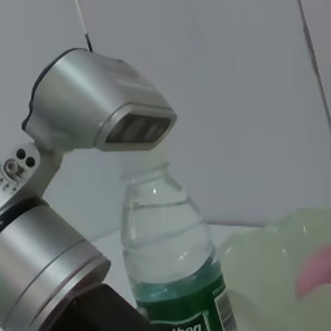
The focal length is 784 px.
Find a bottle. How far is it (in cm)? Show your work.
Location: (175, 281)
Edge pixels: (129, 283), (215, 258)
Size in the image = sqrt((215 - 129)^2 + (283 - 258)^2) = 90 px
Physical size ≈ 5.6 cm
Distance = focal length * physical size / size in the image = 784 * 5.6 / 90 = 48.8 cm
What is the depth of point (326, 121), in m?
0.783
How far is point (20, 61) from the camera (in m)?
1.023
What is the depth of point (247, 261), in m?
0.642
